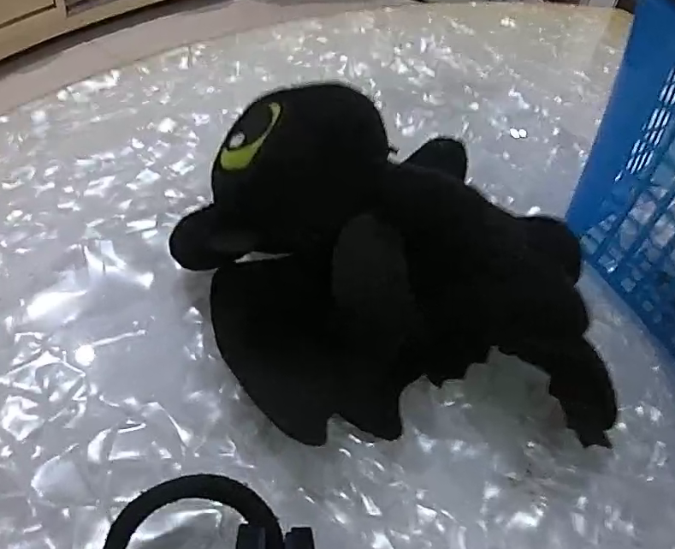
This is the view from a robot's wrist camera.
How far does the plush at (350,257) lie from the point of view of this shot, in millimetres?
141 mm.
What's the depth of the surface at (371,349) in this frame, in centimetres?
The camera is 14.5 cm from the surface at (371,349).
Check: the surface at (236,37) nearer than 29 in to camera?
Yes
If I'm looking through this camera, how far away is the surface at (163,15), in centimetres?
Estimated at 134.2 cm.
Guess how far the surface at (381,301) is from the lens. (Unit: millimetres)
It's 140 mm away.
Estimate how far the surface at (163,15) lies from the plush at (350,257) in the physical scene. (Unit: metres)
Roughly 1.503 m in a straight line.
